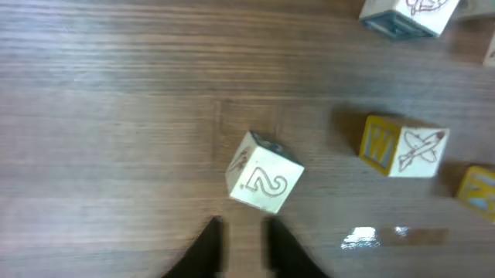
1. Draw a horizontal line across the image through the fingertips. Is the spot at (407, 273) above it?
No.
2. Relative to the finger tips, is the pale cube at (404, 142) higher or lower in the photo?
Higher.
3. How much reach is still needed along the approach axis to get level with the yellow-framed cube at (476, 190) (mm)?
72 mm.
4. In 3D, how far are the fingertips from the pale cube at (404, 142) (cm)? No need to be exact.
10 cm.
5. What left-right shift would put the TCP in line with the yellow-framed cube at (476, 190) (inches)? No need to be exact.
Right 6 in.
